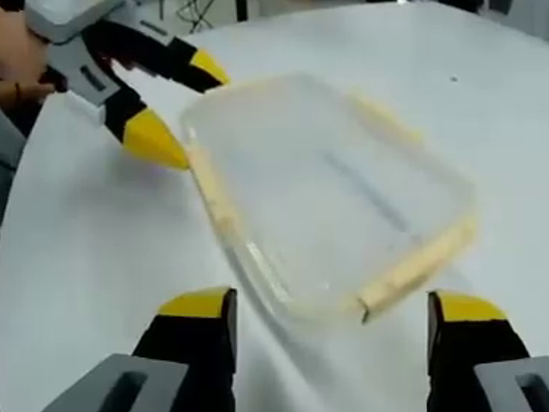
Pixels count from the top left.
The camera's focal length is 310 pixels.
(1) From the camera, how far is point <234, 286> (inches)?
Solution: It's about 7.3 in away.
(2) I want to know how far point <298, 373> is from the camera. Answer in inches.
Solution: 5.7 in or so.
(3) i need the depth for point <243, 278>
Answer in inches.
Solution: The depth is 7.4 in.
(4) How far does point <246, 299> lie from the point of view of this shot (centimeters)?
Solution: Its depth is about 17.9 cm.
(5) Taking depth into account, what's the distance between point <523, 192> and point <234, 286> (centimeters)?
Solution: My estimate is 23.8 cm.
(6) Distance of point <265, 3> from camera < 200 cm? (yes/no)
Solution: no
